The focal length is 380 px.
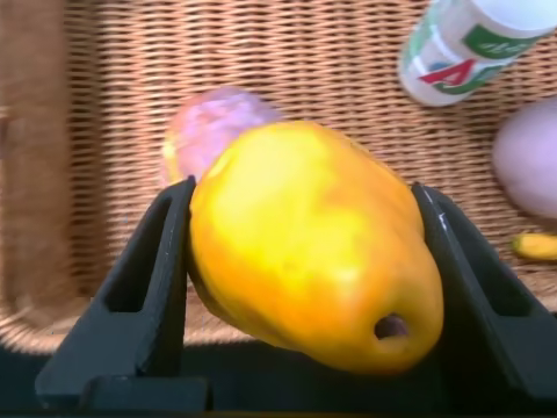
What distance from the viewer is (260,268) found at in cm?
8.3

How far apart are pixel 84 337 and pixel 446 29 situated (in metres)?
0.189

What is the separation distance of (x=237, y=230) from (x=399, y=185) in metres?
0.048

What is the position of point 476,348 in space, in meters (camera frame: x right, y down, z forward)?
(0.042, 0.030, 0.080)

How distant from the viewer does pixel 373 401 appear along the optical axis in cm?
22.9

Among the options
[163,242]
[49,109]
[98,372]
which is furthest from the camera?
[49,109]

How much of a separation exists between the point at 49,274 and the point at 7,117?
80 mm

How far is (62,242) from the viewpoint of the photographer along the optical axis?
209 millimetres

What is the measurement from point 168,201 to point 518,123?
20.2cm

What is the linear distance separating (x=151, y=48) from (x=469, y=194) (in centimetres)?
22.3

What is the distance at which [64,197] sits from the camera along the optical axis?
0.702 ft

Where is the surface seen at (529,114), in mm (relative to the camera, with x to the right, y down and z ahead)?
(141, -53, 211)

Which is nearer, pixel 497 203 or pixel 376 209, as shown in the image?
pixel 376 209

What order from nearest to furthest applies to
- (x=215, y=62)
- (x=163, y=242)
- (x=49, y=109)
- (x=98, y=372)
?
(x=98, y=372), (x=163, y=242), (x=49, y=109), (x=215, y=62)

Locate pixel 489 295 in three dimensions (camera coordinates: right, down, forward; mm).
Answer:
(50, 21, 90)

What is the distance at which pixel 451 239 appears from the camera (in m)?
0.098

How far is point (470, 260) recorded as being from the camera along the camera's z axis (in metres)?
0.098

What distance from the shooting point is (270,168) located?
9.5 centimetres

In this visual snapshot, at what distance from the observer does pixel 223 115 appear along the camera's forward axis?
172mm

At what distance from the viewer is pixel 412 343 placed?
7.4 cm

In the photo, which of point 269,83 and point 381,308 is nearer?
point 381,308

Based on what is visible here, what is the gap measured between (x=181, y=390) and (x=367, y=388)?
197mm
